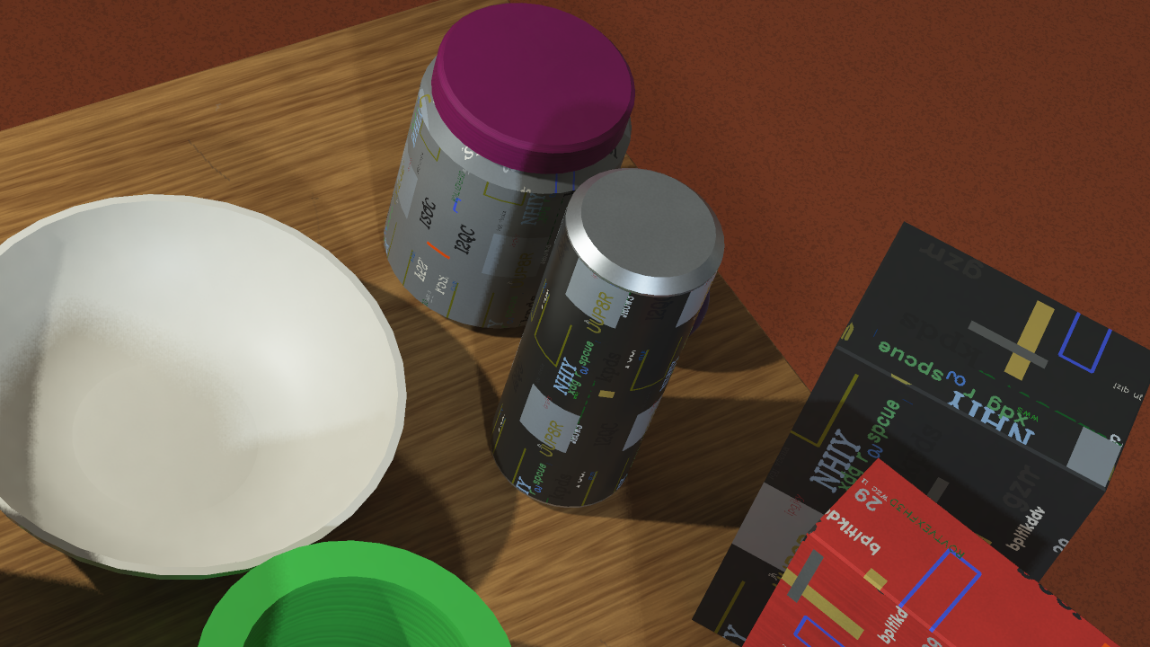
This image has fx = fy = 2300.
Along the camera's viewing axis, the box at pixel (x=947, y=418) is 68.7 cm out.
In this image, the depth of point (x=313, y=45) is roughly 94.1 cm.
The distance between the lens and the bowl at pixel (x=188, y=386) is 82.1 cm.
From where the picture was taken, point (x=274, y=547) is about 76.6 cm away.
Given point (x=275, y=149) and the can at pixel (x=604, y=334), the farther one from the lens is point (x=275, y=149).
Taking depth into account, point (x=275, y=149) and the jar at pixel (x=502, y=157) are 14.1 cm apart.
A straight line from the bowl at pixel (x=188, y=386) to the box at pixel (x=947, y=418) would be 28.3 cm long.
The can at pixel (x=604, y=334) and point (x=971, y=348) are 12.1 cm apart.
